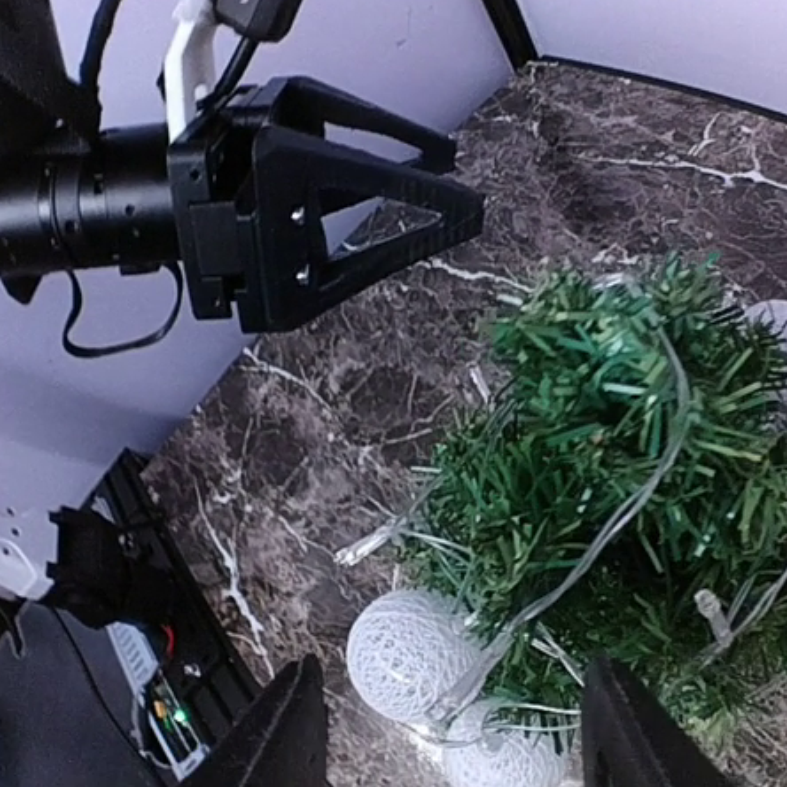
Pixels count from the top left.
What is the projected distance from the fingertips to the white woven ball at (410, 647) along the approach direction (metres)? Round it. 0.07 metres
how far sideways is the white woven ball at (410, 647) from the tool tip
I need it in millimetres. 14 millimetres left
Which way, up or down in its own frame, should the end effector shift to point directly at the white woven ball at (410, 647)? down
